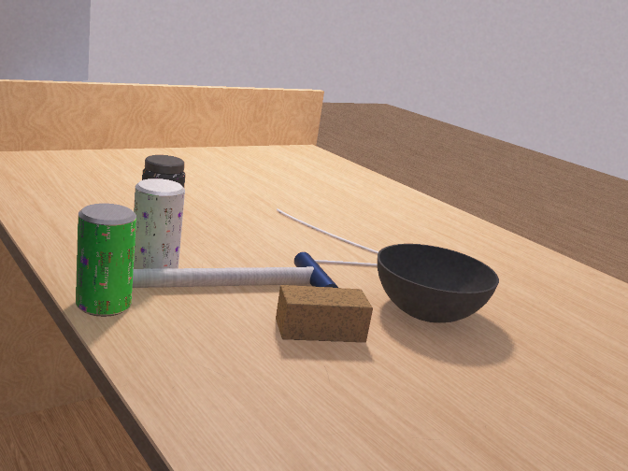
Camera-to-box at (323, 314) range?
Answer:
~81.3 centimetres
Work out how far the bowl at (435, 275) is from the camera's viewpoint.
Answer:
~100.5 centimetres
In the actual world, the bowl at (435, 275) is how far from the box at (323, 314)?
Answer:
~25.5 centimetres
